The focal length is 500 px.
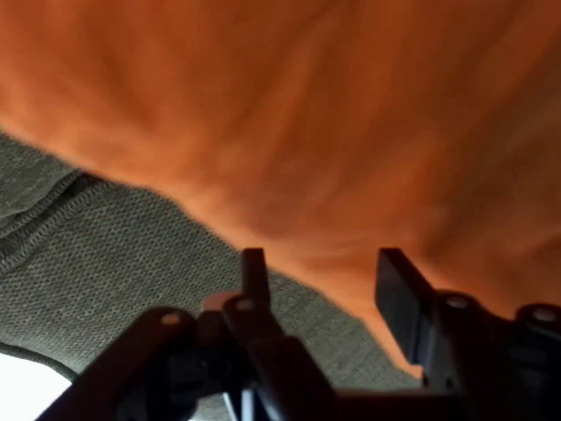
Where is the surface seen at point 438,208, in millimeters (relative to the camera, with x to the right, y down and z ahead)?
(54, -1, 177)

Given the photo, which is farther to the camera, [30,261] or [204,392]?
[30,261]

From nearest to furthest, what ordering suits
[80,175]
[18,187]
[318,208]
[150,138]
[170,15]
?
[170,15], [150,138], [318,208], [18,187], [80,175]

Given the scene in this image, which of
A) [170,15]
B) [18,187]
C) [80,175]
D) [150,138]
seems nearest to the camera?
[170,15]

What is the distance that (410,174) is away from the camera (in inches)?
6.73

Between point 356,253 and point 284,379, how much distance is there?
100mm

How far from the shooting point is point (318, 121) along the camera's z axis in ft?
0.52

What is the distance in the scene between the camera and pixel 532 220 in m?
0.18

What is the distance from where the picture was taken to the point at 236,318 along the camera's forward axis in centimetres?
12.0

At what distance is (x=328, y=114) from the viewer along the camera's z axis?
6.22 inches

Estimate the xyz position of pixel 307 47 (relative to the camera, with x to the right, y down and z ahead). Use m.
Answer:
(0.008, -0.048, 0.148)

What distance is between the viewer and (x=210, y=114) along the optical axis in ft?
0.50

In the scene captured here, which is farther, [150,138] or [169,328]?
[150,138]

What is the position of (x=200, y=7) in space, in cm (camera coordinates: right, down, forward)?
(-2.2, -5.5, 13.4)

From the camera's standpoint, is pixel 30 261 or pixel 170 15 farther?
pixel 30 261

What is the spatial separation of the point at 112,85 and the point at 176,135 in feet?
0.08

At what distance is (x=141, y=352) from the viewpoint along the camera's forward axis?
0.340ft

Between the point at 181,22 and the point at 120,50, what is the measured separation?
0.02m

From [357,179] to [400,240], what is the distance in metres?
0.03

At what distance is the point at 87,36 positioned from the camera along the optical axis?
0.13 meters

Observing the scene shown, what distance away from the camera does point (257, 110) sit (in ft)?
0.51

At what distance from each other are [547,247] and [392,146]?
0.233 ft
